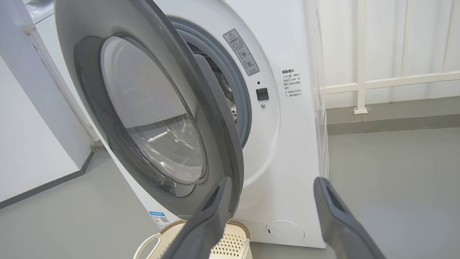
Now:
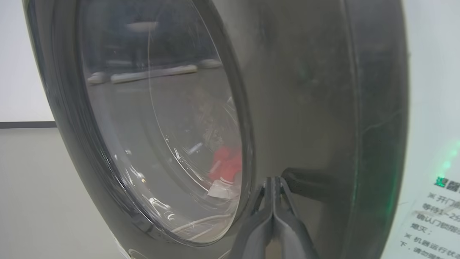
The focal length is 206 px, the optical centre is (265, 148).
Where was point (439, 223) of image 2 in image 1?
[289, 83]
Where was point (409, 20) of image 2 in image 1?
[256, 34]
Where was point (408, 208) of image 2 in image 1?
[281, 83]
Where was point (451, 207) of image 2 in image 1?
[289, 77]
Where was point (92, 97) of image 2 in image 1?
[131, 110]
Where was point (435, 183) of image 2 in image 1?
[282, 72]
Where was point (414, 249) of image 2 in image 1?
[289, 96]
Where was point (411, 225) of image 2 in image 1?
[284, 88]
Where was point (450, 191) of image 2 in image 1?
[286, 73]
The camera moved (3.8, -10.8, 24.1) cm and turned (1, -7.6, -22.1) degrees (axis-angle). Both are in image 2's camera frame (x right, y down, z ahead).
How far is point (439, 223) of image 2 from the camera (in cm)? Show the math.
Same point in image 1: (289, 83)
Lens distortion: too large to triangulate
Estimated depth ≈ 9.8 cm
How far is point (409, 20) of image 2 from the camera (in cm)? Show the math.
Same point in image 1: (256, 34)
Lens distortion: too large to triangulate
Estimated depth ≈ 7.9 cm
